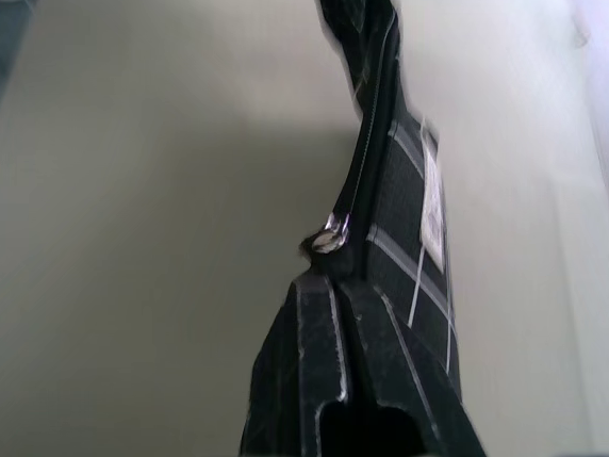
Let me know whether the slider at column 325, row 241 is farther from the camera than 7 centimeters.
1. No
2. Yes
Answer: 2
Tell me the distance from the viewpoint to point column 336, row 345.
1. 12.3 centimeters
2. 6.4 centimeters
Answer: 2
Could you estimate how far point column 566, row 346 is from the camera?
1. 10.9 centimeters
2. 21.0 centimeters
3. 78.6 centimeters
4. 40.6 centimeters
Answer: 2
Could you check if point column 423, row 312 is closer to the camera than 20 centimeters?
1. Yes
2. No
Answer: 1
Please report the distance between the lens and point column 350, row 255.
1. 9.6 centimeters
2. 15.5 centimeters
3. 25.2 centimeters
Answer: 1
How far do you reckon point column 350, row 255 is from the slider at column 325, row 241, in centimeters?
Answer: 0.7 centimeters
